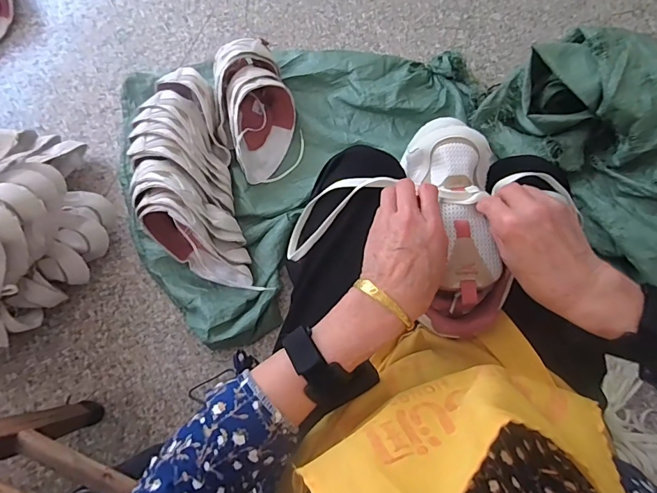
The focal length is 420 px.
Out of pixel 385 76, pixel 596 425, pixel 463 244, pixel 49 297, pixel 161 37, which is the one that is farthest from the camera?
pixel 161 37

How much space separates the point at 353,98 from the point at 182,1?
1.885ft

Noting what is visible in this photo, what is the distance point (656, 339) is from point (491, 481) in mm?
171

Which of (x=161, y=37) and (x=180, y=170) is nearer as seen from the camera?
(x=180, y=170)

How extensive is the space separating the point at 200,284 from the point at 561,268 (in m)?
0.745

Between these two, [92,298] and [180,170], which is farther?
[92,298]

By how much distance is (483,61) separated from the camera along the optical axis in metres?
1.038

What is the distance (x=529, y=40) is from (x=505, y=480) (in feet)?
3.668

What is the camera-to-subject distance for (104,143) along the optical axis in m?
1.065

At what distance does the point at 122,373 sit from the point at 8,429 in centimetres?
27.4

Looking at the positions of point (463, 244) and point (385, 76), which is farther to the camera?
point (385, 76)

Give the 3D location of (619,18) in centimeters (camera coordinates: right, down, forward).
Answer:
(76.8, -60.1, 101.8)

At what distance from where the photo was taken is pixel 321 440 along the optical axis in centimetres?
41.2

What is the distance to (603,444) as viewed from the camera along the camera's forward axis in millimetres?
301

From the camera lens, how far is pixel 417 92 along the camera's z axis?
1.003 metres

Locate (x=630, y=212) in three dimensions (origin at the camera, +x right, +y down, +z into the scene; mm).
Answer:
(597, -66, 782)

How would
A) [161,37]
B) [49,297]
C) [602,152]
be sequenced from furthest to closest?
[161,37]
[49,297]
[602,152]

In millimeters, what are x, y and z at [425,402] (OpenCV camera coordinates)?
(81, 128, 351)

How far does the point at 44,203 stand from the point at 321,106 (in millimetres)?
597

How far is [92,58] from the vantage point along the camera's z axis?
1137mm

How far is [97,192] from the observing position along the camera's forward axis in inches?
40.65

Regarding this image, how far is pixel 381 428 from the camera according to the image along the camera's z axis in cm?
32.9

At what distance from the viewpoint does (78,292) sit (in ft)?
3.230
